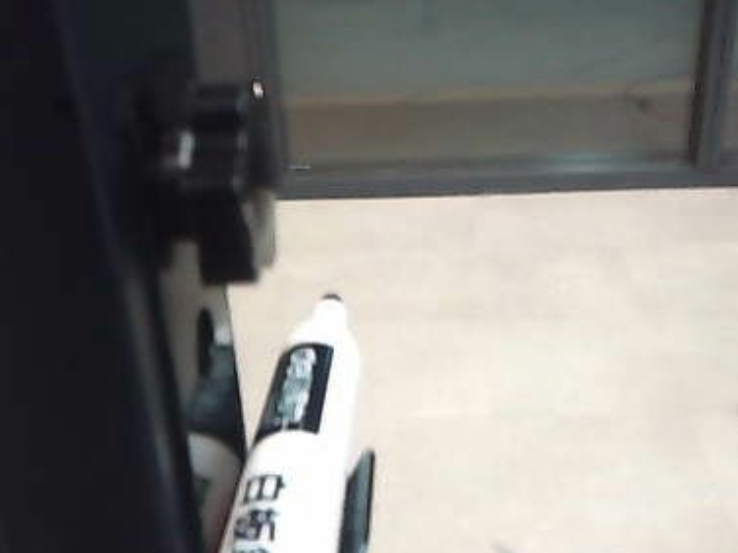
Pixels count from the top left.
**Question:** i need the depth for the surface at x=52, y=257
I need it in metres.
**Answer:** 0.08 meters.

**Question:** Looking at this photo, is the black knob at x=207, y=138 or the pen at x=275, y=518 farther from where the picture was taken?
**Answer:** The pen.

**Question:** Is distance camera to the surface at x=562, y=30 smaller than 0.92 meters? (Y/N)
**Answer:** N.

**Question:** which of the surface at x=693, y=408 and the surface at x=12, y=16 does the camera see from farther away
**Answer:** The surface at x=693, y=408.

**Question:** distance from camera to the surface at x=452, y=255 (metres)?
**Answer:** 1.93 meters.

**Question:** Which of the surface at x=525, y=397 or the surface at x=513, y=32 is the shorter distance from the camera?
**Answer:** The surface at x=525, y=397.

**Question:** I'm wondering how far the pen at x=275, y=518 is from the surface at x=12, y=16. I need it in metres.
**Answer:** 0.07 meters.

